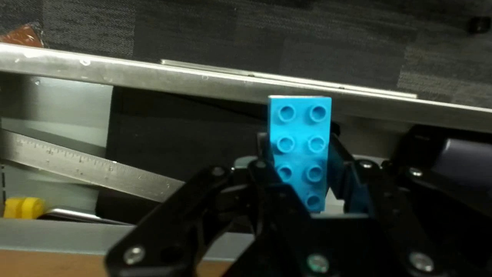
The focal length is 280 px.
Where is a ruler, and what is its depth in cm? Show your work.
Pixel: (88, 165)
Endpoints: (86, 183), (94, 155)
Size in the image = √((94 − 86)² + (183 − 155)²) = 29 px
True size ≈ 2.9 cm
Distance = focal length × true size / size in the image = 280 × 2.9 / 29 = 28.0 cm
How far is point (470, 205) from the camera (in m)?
0.099
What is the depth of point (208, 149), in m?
0.268
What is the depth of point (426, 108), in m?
0.232
